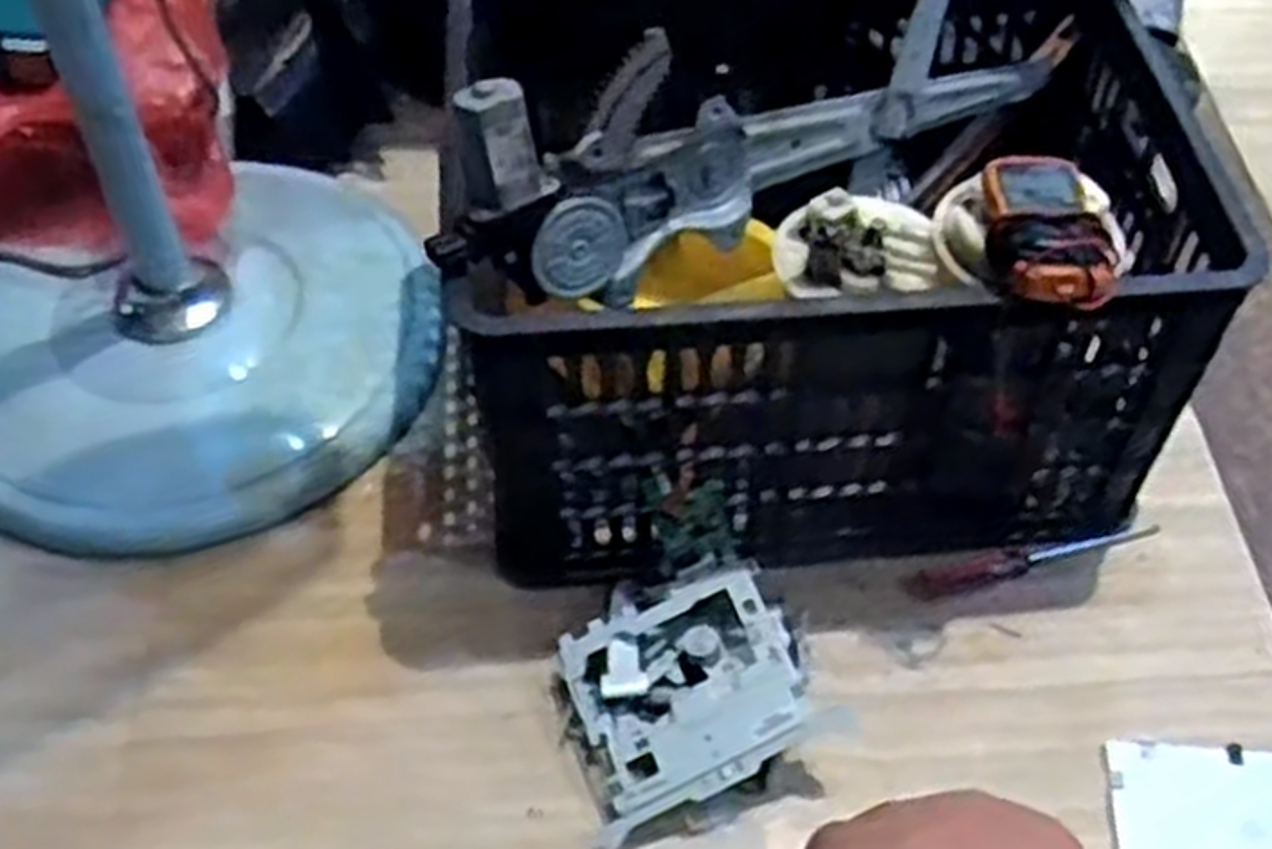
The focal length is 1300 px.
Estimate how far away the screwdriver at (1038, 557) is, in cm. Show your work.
Edge pixels: (905, 588), (1160, 529)
Actual size across the view ≈ 19.6 cm
Size in pixels = sqrt((1160 - 905)^2 + (588 - 529)^2) = 262 px
Depth = focal length * actual size / size in pixels = 1300 * 19.6 / 262 = 97.3 cm
